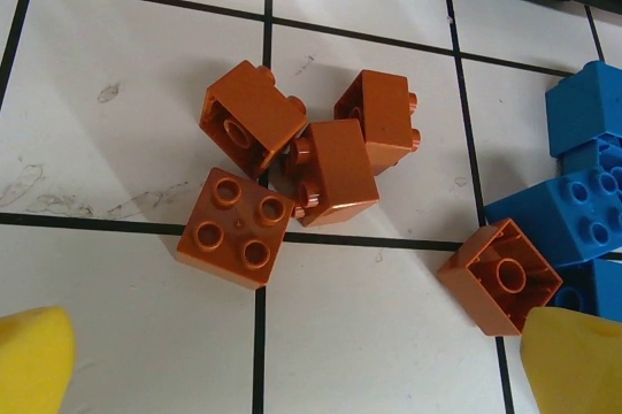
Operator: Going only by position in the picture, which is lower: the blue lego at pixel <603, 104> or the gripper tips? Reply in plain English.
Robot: The gripper tips are lower in the picture.
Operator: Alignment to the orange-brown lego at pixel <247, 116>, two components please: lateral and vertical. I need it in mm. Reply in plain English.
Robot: Needs 16 mm to the left and 18 mm up to point at the orange-brown lego at pixel <247, 116>.
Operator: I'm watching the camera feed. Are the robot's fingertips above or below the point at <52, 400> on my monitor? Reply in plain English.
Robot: The robot's fingertips appear above the point at <52, 400> in the image.
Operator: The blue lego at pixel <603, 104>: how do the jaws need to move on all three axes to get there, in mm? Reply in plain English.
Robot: Looks like 140 mm to the right, 6 mm up and 127 mm forward.
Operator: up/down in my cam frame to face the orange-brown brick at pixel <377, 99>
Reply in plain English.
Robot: Up, toward the orange-brown brick at pixel <377, 99>.
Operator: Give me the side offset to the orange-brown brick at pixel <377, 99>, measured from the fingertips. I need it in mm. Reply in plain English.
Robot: 31 mm to the right to line up with the orange-brown brick at pixel <377, 99>.
